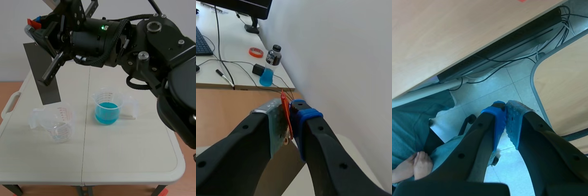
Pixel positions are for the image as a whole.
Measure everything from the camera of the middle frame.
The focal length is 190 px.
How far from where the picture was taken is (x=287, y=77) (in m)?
1.159

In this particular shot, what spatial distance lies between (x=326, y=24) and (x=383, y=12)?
31.0cm

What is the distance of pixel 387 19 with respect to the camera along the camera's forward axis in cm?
62.0

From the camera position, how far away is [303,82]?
1067 mm

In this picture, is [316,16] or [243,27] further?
[243,27]

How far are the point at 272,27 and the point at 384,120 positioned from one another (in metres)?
1.088

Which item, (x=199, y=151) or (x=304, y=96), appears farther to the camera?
(x=304, y=96)

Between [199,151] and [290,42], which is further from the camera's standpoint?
[290,42]

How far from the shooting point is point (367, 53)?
0.691m

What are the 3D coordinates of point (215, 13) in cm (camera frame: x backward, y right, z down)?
(-150.5, -60.9, -65.6)

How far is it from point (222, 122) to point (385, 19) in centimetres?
70.9

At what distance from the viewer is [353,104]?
748 mm

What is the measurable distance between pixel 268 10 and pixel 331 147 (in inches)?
52.85

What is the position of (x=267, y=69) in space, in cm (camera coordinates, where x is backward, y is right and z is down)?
(-99.5, -13.5, -14.6)

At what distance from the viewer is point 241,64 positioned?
1089mm

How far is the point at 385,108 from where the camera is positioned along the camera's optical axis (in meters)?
0.626

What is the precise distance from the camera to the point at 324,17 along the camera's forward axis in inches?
35.67
